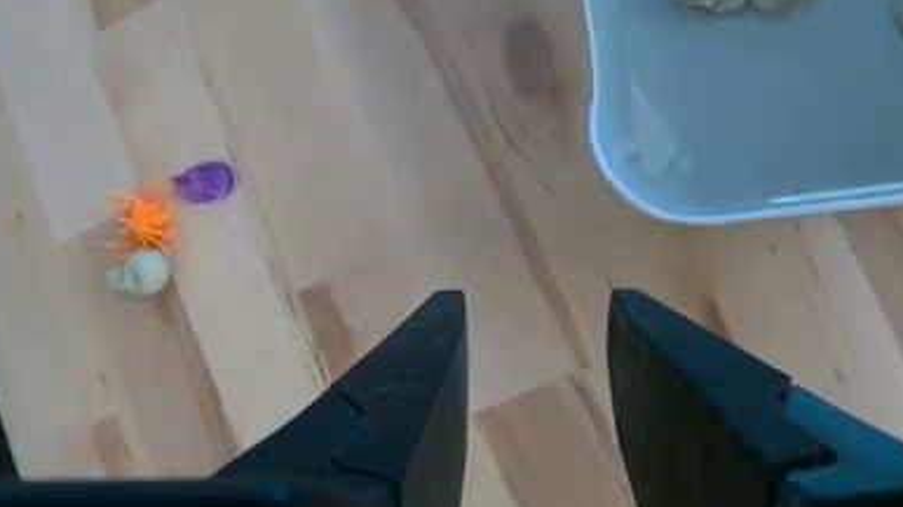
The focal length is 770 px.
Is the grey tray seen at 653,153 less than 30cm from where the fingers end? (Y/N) Y.
